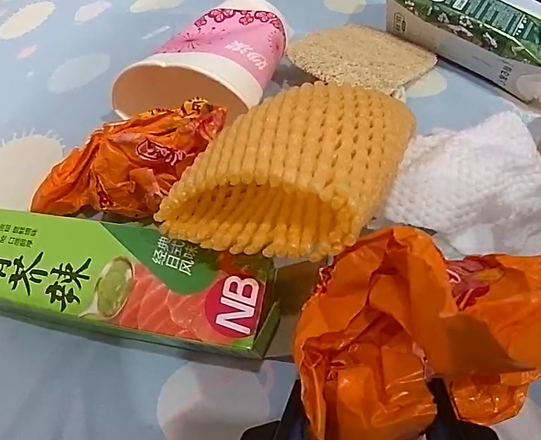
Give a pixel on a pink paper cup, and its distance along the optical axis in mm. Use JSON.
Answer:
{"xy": [212, 52], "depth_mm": 191}

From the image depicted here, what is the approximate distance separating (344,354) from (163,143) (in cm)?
11.5

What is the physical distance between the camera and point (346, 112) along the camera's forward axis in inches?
5.50

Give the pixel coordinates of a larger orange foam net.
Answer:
[288,175]

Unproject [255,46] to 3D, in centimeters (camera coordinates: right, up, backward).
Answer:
(-1.1, 8.5, -20.2)

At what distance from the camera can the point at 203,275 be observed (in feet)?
0.477

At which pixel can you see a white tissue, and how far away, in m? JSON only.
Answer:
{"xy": [470, 175], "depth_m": 0.163}

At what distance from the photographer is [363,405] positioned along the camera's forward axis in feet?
0.287

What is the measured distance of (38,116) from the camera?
0.809 feet

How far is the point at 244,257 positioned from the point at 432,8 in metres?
0.208

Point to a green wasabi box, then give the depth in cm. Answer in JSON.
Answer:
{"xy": [114, 287], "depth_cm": 14.5}

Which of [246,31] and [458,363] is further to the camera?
[246,31]

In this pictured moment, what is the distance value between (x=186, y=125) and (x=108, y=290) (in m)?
0.071

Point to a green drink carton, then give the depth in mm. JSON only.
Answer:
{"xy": [470, 22], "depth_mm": 232}

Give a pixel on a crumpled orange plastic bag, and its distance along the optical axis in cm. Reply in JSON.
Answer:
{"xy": [424, 333], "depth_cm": 8.9}

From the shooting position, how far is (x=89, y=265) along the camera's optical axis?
15.0 cm

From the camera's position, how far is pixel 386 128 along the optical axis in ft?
0.465

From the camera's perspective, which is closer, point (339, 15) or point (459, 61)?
point (459, 61)

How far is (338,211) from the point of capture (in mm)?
112

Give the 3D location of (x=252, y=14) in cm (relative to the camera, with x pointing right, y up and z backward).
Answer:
(-1.5, 11.4, -22.1)

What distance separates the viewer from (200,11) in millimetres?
310

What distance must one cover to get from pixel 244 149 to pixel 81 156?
9.9cm
